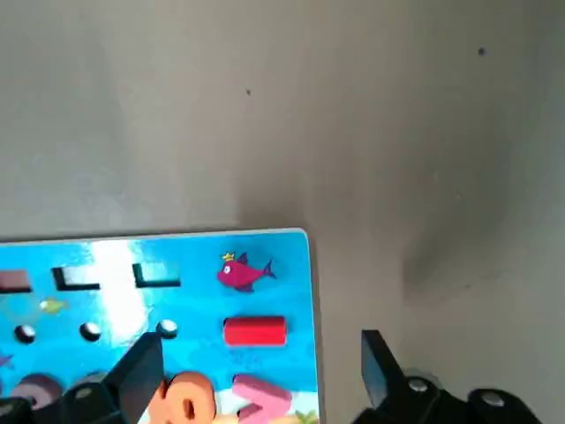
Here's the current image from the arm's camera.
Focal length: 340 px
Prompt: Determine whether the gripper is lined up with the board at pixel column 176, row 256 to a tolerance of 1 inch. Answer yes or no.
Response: No.

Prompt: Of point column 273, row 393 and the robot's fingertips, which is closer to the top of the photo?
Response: The robot's fingertips.

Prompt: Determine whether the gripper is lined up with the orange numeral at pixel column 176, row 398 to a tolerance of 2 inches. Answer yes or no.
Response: No.

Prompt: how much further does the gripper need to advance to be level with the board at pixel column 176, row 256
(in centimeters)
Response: 2.7 centimeters.

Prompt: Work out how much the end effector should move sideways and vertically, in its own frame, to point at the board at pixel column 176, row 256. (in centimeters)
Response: Left: 4.8 centimeters, then up: 2.9 centimeters.

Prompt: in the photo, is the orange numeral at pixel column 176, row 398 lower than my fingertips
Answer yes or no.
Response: Yes.

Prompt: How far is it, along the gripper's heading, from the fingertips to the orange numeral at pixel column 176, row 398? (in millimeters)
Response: 32 millimeters.

